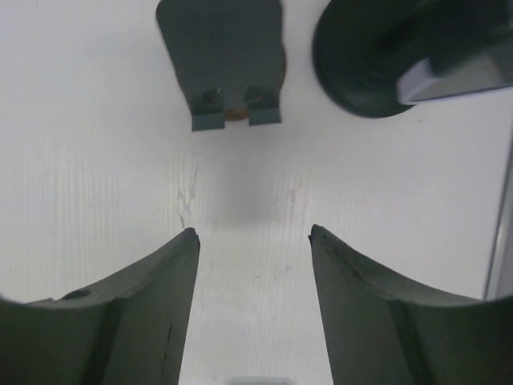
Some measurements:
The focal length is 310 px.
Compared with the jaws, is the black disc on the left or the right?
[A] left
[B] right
[B] right

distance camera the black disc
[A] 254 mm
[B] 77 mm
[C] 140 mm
[A] 254 mm

